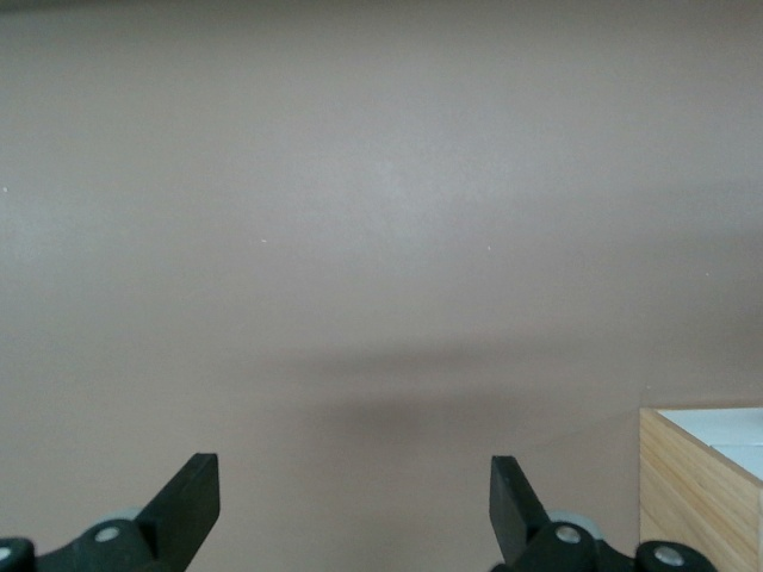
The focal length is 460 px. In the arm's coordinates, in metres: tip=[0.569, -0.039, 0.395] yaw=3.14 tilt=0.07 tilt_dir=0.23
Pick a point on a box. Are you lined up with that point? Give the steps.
Box: pixel (698, 483)
Going straight down, the gripper lands at: (401, 307)
Offset right in the picture ~ 0.291 m
Offset up in the picture ~ -0.163 m
Picture right, in the arm's axes = (cos(yaw), sin(yaw)) = (cos(3.14), sin(3.14)) = (-1.000, 0.002)
Picture up, in the arm's axes = (-sin(yaw), cos(yaw)) = (-0.002, -1.000)
Move = offset right * picture right + offset up * picture up = 0.291 * (-1.000, 0.002) + (-0.163) * (-0.002, -1.000) = (-0.291, 0.164) m
Target = tip + move = (0.569, -0.039) + (-0.291, 0.164) = (0.278, 0.125) m
Distance to move = sqrt((-0.291)**2 + 0.164**2) = 0.334 m
Lined up (within 0.02 m)? 0.334 >= 0.02, so no
